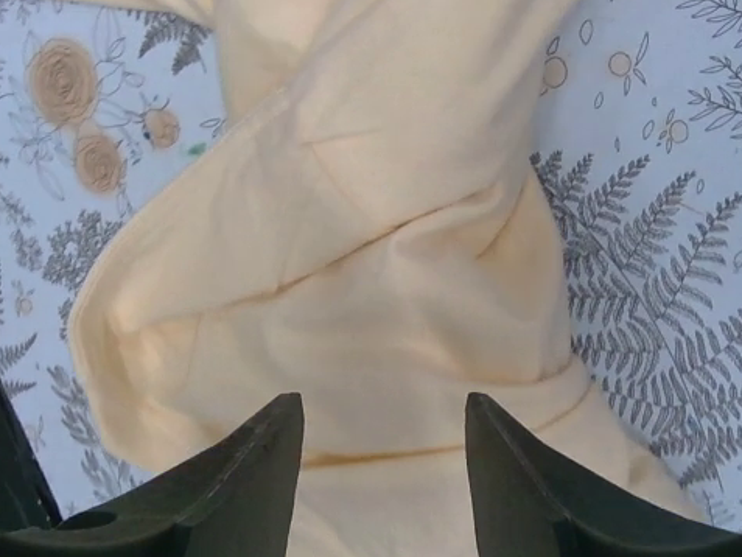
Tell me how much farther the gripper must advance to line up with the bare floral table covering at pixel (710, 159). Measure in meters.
I'd say 0.115 m.
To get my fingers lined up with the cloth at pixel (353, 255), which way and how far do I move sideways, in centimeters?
Looks like 1.1 cm left.
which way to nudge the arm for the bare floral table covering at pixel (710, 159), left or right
That's right.
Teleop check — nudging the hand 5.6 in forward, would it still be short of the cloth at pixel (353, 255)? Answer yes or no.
no
